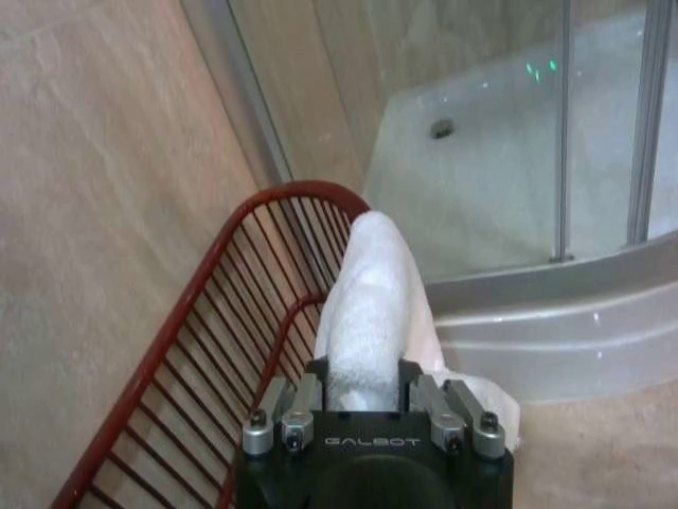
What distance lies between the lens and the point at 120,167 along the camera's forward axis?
0.31 meters

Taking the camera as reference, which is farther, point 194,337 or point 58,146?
point 194,337

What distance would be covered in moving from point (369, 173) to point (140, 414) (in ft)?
1.05

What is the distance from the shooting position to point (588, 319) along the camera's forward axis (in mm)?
444

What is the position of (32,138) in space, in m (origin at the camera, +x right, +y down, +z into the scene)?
(-0.230, -0.067, 0.252)

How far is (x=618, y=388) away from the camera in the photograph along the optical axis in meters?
0.47

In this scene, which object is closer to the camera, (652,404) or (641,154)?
(641,154)

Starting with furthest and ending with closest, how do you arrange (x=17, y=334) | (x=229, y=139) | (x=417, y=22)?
1. (x=229, y=139)
2. (x=417, y=22)
3. (x=17, y=334)

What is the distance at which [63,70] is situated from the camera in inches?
10.77

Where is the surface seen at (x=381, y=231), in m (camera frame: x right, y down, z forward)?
(0.023, -0.013, 0.218)

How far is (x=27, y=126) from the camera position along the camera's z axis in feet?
0.82

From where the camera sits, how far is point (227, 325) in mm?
399

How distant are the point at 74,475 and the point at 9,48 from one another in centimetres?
23.8

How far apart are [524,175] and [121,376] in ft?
1.45

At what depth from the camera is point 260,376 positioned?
0.43m

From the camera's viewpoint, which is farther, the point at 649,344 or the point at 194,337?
the point at 649,344

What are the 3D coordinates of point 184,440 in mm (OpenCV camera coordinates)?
(-158, 134, 339)

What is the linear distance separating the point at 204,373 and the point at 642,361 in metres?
0.55

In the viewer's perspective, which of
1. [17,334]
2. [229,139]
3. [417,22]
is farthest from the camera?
[229,139]

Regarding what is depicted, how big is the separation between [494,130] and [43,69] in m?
0.42

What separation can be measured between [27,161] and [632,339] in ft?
2.11

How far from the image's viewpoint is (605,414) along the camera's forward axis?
1.598ft

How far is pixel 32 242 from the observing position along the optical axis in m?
0.25
